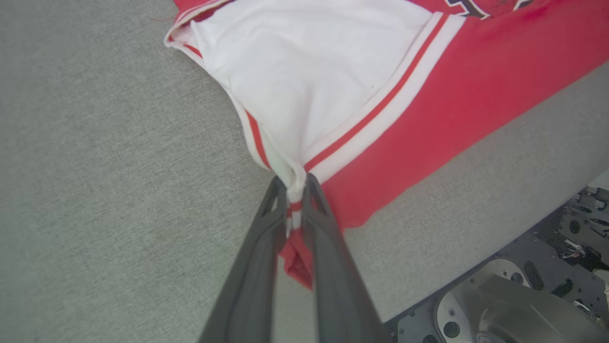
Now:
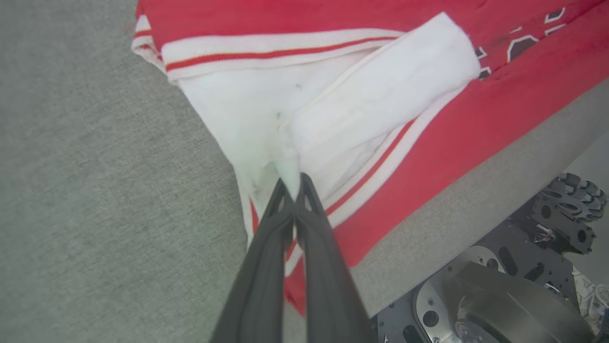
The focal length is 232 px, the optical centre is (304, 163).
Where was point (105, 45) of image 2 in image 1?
[177, 78]
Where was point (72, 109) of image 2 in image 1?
[151, 129]
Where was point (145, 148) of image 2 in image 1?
[207, 161]
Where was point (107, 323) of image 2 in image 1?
[171, 304]
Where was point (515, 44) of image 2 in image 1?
moved
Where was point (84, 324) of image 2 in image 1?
[152, 304]
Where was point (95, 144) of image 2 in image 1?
[168, 157]
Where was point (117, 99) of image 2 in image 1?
[186, 122]
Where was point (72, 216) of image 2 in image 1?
[148, 215]
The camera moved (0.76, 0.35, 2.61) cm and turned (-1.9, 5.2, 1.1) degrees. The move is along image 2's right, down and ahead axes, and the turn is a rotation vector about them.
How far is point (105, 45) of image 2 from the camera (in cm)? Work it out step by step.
In image 1: (177, 78)
Lens distortion: too large to triangulate
Depth by eye ~ 12.8 cm
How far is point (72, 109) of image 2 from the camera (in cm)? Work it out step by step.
In image 1: (151, 129)
Lens distortion: too large to triangulate
Depth by eye ~ 12.4 cm
